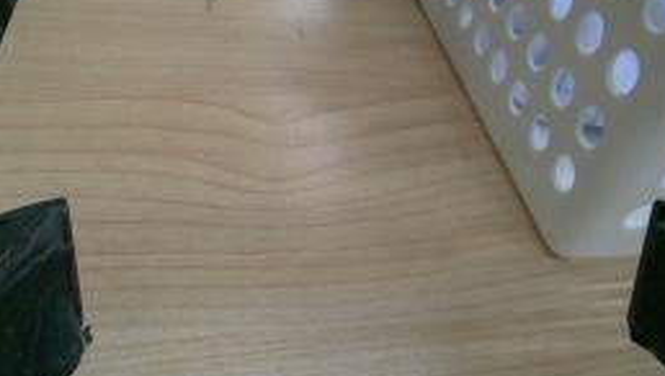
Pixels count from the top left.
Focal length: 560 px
How far back from the lens is the surface at x=130, y=96? Measure in cm. Close to 17.8 centimetres.
How far away does the surface at x=6, y=14 sit from the point where this was shot? Measure in cm. Its depth is about 117.4 centimetres.
Say the depth of the surface at x=130, y=106. Measure in cm. Approximately 17.5 centimetres.
Any idea how far the surface at x=475, y=122 is from the surface at x=130, y=106? Measure in cm. That's roughly 11.4 centimetres.
Between the surface at x=248, y=119 and the surface at x=287, y=124, how far is it? Measure in cm. ~1.2 centimetres
Is the surface at x=287, y=124 located more distant from the camera compared to the surface at x=426, y=366? Yes
Depth of the surface at x=475, y=122 from the viewer? Measure in cm. Close to 19.3 centimetres.
